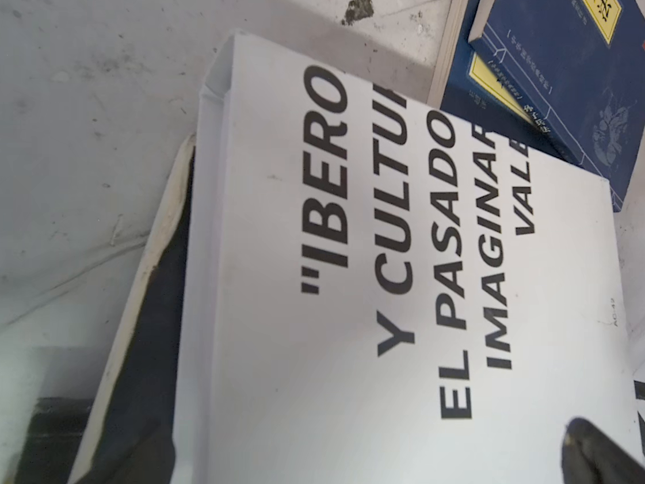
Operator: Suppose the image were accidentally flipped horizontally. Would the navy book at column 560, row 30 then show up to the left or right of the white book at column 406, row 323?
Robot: left
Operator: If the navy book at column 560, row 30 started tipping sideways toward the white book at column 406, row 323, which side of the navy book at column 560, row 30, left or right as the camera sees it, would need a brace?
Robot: left
